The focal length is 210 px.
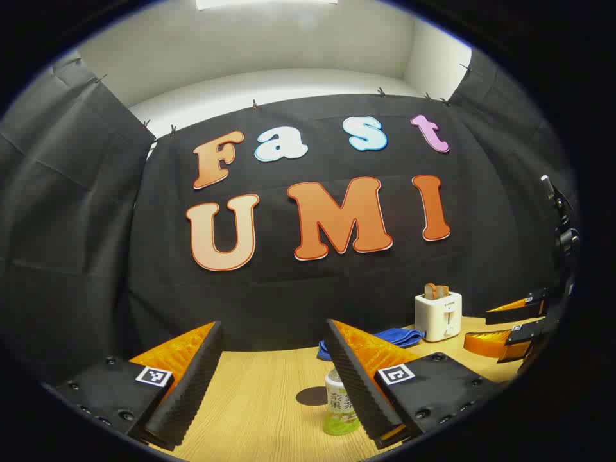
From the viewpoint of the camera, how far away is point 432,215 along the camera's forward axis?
28.27 inches

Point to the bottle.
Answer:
(337, 405)

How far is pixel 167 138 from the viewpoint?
84.5 cm

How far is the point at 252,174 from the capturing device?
774 millimetres

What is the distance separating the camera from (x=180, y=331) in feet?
1.993

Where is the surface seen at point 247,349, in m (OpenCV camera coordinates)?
(-0.200, 0.490, 0.607)

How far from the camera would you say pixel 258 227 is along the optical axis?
0.703 m

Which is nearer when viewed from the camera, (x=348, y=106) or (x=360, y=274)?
(x=360, y=274)

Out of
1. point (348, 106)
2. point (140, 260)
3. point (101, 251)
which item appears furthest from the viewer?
point (348, 106)

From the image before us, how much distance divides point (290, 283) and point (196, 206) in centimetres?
50.9

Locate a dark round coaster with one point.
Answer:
[310,396]

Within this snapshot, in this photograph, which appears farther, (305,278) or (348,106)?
(348,106)

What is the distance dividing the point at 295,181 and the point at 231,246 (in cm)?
35.9

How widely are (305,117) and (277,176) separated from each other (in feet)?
1.354

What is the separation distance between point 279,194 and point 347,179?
268 mm

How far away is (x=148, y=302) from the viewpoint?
61.6cm

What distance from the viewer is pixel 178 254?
0.680m

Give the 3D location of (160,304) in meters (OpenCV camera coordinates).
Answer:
(-0.583, 0.344, 0.624)

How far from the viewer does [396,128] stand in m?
0.817
